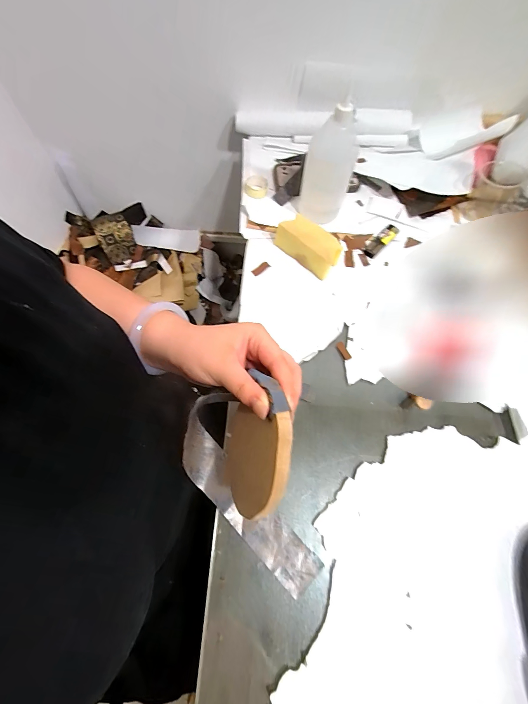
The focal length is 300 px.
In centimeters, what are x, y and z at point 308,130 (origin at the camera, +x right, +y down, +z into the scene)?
(9.3, -45.9, 61.1)

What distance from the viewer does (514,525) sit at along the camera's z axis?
36.1cm

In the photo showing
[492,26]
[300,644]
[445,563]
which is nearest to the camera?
[300,644]

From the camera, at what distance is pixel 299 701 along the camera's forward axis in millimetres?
294

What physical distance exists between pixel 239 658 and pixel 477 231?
703 millimetres

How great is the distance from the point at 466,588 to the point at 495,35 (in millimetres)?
784

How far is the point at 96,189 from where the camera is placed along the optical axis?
0.851 meters

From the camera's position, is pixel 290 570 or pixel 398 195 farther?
pixel 398 195

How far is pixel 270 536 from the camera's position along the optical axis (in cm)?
35.0

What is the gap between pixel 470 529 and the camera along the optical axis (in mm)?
361

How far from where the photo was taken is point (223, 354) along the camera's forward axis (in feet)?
0.871

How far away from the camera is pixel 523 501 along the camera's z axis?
37.2 centimetres

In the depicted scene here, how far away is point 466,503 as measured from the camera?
1.224ft

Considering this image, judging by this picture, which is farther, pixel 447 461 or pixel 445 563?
pixel 447 461

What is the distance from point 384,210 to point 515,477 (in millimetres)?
470

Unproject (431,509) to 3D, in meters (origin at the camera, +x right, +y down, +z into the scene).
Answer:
(0.209, 0.197, 0.369)

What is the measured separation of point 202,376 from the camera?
10.78 inches

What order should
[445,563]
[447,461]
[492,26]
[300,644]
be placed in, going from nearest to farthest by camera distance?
[300,644]
[445,563]
[447,461]
[492,26]

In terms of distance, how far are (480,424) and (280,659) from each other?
372mm

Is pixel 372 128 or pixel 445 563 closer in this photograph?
pixel 445 563

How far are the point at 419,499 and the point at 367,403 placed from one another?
0.432 feet

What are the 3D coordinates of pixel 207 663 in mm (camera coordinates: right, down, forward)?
(-59, 324, 306)

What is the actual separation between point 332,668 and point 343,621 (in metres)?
0.041
